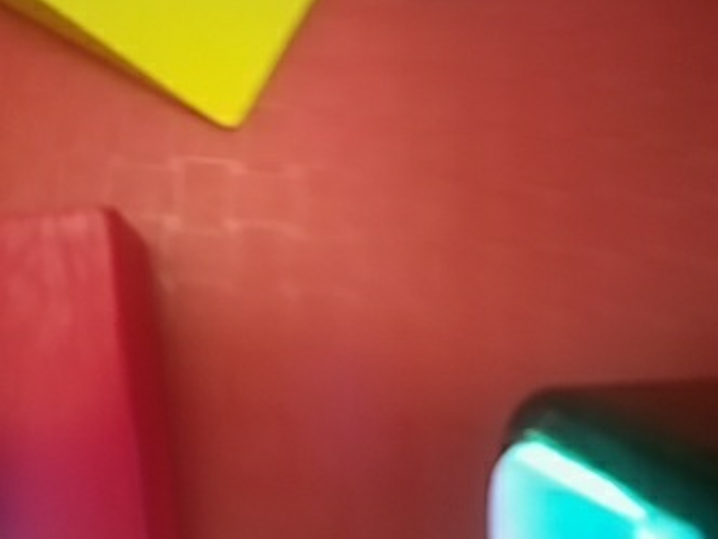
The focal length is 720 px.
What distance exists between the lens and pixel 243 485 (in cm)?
9.7

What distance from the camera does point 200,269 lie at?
0.320 feet

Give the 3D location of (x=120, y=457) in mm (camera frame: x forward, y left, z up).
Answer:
(74, 25, -20)

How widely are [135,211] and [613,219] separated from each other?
0.070 m

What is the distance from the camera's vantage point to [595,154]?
11.1 centimetres

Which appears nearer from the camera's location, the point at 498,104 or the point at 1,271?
the point at 1,271

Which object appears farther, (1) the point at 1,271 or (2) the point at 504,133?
(2) the point at 504,133

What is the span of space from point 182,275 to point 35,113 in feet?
0.102

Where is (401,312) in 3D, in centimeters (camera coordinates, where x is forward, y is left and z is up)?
(10.3, -0.6, -0.6)

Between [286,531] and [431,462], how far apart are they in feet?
0.073

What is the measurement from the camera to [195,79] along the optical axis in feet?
0.307

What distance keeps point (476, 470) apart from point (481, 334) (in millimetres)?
19

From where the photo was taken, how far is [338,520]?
10.0cm

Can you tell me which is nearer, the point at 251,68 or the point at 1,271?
the point at 1,271

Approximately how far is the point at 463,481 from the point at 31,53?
8.6cm

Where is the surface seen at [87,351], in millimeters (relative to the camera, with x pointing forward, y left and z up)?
(72, 28, -9)

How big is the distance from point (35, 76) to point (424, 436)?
0.245ft

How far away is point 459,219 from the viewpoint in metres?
0.106

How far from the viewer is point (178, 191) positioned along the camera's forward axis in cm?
9.7

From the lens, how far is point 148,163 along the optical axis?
9.7cm

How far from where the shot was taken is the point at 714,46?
11.7cm
